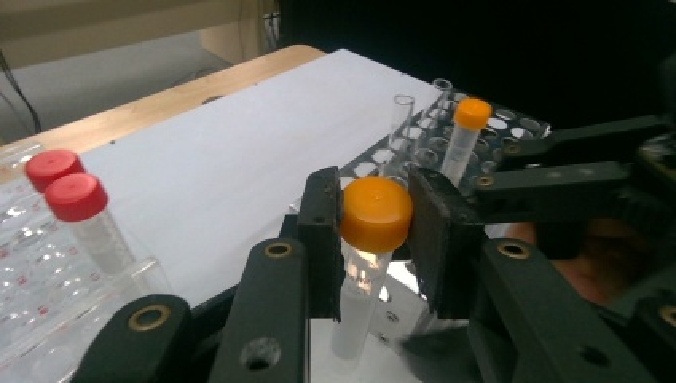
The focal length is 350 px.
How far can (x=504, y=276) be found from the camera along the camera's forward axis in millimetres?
63

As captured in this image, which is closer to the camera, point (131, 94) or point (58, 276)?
point (58, 276)

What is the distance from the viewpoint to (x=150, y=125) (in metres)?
0.429

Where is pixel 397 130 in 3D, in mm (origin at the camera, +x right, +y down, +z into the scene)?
(48, -49, 275)

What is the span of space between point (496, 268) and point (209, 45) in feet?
7.935

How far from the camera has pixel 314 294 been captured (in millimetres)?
82

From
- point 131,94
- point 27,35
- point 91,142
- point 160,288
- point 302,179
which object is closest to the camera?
point 160,288

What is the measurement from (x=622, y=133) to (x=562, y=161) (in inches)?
0.89

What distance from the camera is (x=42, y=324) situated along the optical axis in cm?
15.8

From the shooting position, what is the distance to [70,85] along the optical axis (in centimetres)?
177.2

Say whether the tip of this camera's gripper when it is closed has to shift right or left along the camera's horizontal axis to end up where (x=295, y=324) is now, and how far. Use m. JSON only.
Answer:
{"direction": "left", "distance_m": 0.016}

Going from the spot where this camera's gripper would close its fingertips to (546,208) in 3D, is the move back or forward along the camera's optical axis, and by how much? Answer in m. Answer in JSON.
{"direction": "forward", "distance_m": 0.019}

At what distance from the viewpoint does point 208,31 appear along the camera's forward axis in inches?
81.10

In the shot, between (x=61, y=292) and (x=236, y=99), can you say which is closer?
(x=61, y=292)

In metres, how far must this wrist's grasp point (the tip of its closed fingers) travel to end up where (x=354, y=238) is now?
0.017

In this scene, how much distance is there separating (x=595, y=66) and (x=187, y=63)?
6.630 ft

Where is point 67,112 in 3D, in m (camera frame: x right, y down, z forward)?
(-1.251, -0.366, 1.590)

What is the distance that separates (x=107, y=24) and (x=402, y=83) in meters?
1.306

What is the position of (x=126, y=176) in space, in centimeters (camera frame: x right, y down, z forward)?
(-20.4, -1.5, 33.2)

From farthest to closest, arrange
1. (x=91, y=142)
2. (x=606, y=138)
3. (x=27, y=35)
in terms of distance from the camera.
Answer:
(x=27, y=35) → (x=91, y=142) → (x=606, y=138)

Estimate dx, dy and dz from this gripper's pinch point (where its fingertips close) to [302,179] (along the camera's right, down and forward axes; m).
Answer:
(-0.046, -0.014, 0.239)

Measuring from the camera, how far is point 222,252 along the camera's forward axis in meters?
0.279

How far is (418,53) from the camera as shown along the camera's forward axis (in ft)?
3.410

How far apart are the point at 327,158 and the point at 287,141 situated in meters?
0.054

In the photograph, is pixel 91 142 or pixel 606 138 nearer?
pixel 606 138

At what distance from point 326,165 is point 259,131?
0.096 meters

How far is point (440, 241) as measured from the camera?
80 millimetres
